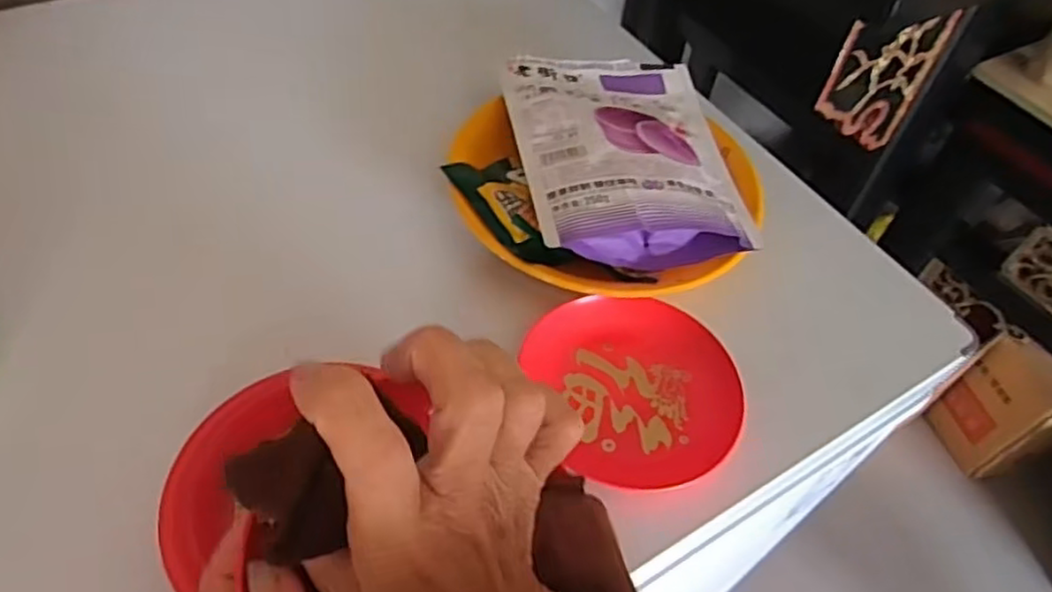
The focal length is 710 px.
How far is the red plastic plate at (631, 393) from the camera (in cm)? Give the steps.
Edge pixels: (523, 370), (738, 370)
Physical size ≈ 14.3 cm
Size in the image = 738 - 523 = 215 px
Depth = focal length × physical size / size in the image = 710 × 14.3 / 215 = 47.2 cm
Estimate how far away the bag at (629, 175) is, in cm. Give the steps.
Edge pixels: (507, 65), (758, 247)
Physical size ≈ 24.7 cm
Size in the image = √((758 - 507)² + (247 - 65)²) = 310 px
Depth = focal length × physical size / size in the image = 710 × 24.7 / 310 = 56.6 cm
